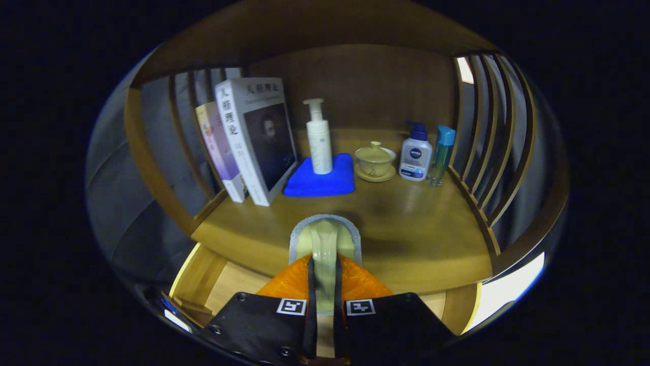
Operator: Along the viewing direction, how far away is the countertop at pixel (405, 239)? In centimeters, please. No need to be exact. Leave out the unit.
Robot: 21
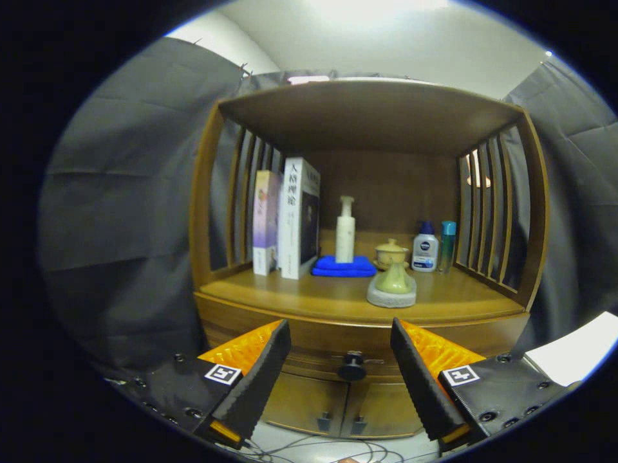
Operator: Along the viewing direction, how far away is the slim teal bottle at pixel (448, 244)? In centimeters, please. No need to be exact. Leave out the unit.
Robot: 40
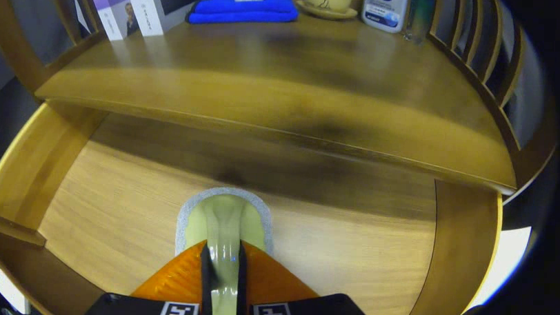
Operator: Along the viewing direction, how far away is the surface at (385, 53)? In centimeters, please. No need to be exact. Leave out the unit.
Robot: 20
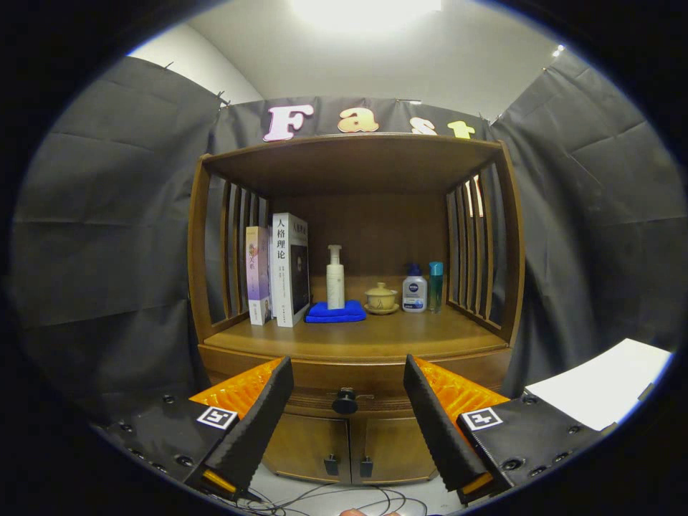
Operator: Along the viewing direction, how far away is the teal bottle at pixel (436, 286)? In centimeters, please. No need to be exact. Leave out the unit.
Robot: 52
